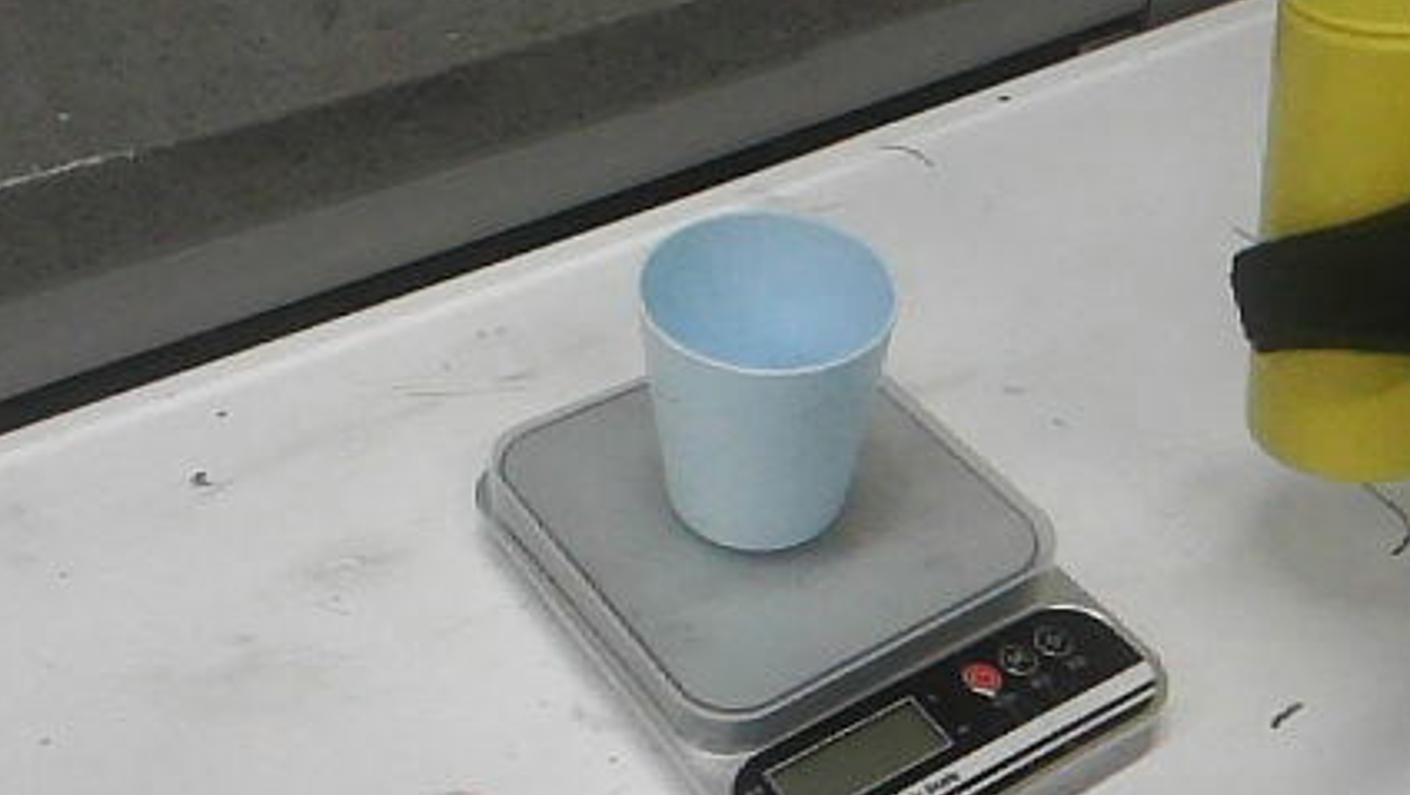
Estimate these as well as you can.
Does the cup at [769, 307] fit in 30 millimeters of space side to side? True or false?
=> false
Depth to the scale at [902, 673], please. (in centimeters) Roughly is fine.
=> 49 centimeters
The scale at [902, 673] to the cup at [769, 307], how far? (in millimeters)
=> 119 millimeters
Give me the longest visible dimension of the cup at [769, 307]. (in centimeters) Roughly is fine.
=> 10 centimeters
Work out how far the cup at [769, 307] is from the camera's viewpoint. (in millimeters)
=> 501 millimeters
